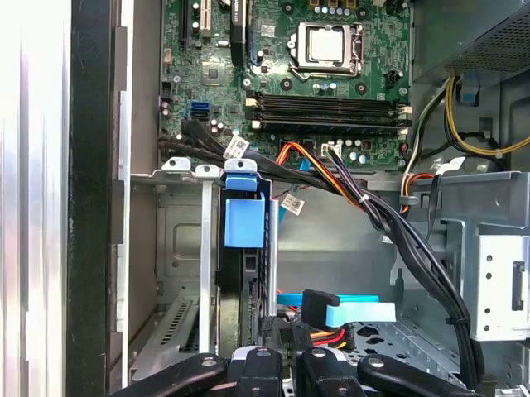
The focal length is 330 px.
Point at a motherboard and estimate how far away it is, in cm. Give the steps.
Position in the image: (269, 72)
Edges: (161, 85), (408, 85)
Apparent size = 408 - 161 = 247 px
Real size: about 24.4 cm
Distance = focal length * real size / apparent size = 330 * 24.4 / 247 = 32.6 cm
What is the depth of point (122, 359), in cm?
16.4
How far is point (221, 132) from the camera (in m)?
0.314
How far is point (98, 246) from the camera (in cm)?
15.5
